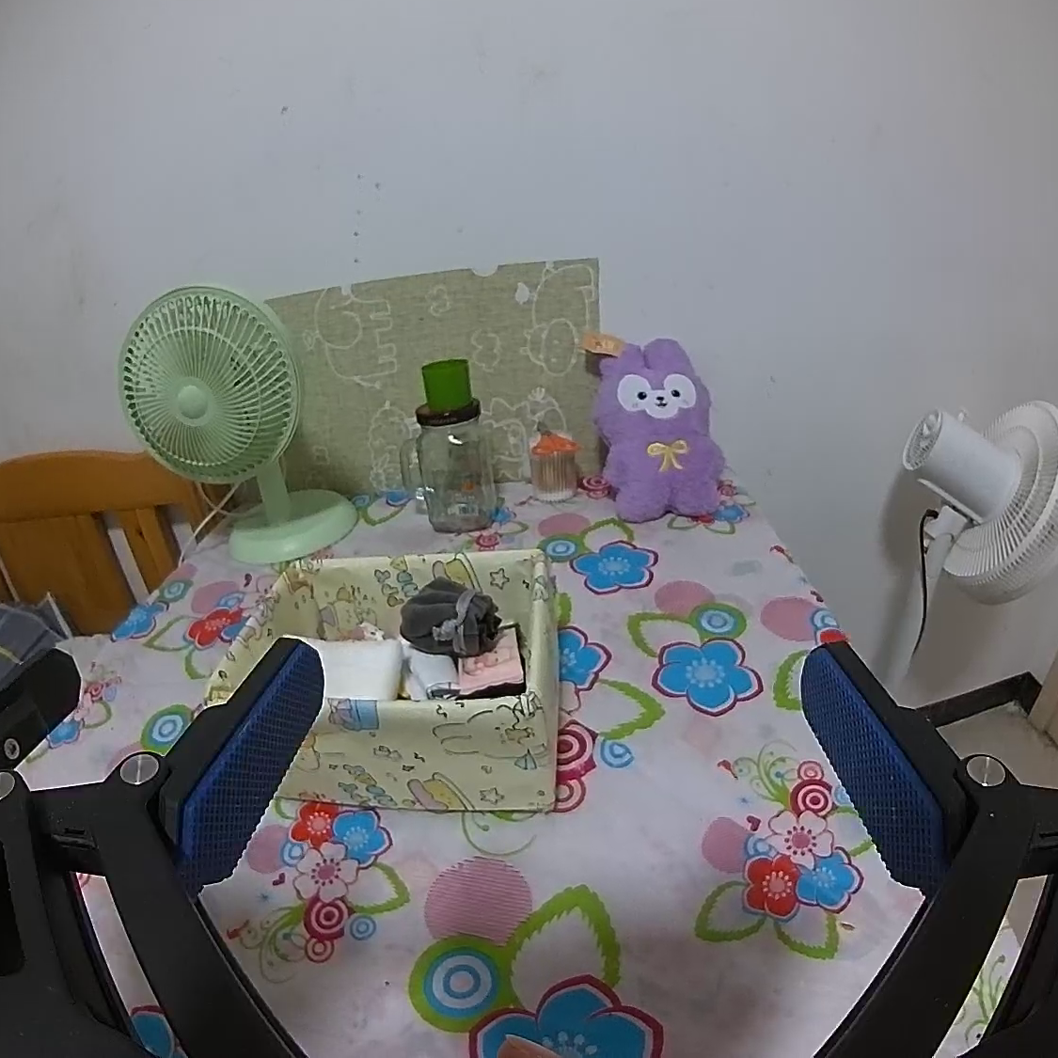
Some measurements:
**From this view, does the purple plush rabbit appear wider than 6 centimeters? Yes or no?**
yes

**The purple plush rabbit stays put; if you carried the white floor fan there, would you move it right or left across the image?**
left

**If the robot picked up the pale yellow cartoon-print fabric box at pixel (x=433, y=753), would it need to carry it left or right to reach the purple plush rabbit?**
right

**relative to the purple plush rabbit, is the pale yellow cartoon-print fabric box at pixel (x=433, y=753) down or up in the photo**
down

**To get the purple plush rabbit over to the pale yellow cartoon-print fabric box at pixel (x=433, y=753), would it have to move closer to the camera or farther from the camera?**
closer

